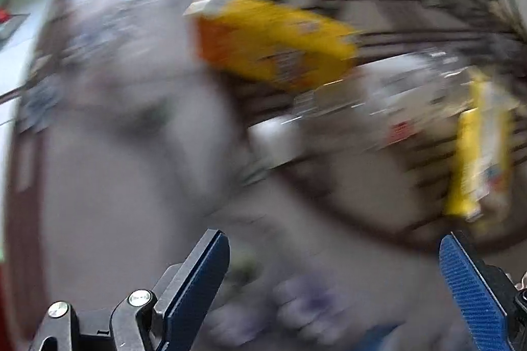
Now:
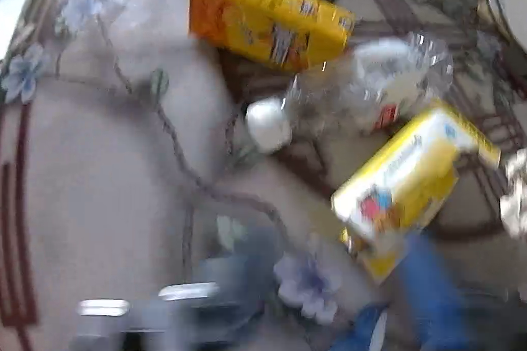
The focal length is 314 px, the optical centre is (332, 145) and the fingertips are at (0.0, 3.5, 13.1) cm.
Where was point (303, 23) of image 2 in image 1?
[304, 43]
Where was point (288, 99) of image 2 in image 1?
[293, 119]
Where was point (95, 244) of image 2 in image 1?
[104, 267]
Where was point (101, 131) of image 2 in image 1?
[111, 158]
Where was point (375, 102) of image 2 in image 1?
[384, 119]
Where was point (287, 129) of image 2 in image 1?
[294, 149]
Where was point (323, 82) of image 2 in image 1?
[329, 101]
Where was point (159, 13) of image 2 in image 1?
[166, 38]
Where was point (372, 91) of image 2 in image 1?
[381, 107]
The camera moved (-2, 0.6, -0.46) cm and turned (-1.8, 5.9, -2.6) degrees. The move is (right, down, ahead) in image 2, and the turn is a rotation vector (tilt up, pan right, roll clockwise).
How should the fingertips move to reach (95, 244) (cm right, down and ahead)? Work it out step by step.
Same point in image 1: (104, 267)
Lens distortion: too large to triangulate
Depth by eye ≈ 15.4 cm
Right of the camera ≈ -15.5 cm
Down from the camera ≈ 6.5 cm
Offset = (right, down, depth) - fingertips = (-15.5, 6.5, 15.4) - (0.0, 3.5, 13.1) = (-15.5, 3.0, 2.3) cm
Between the fingers? no
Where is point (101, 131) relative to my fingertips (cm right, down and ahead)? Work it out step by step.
Same point in image 1: (111, 158)
Lens distortion: noticeable, but triangulation still works here
With the camera's turn undone = (111, 158) rotated by (1.8, -5.9, 2.6) degrees = (59, 137)
Parallax in x = 59 - 101 = -42 px
Pixels from centre = 59 - 332 = -273 px
Depth = (focal length · move right - pixels from centre · move ahead) / parallax = (314 · (-2) - (-273) · (-0.46)) / (-42) = (-628 - 125.58) / (-42) = -753.58 / (-42) = 17.9 cm
Right of the camera ≈ -16.4 cm
Down from the camera ≈ -1.0 cm
Offset = (right, down, depth) - fingertips = (-16.4, -1.0, 17.9) - (0.0, 3.5, 13.1) = (-16.4, -4.5, 4.8) cm
Between the fingers? no
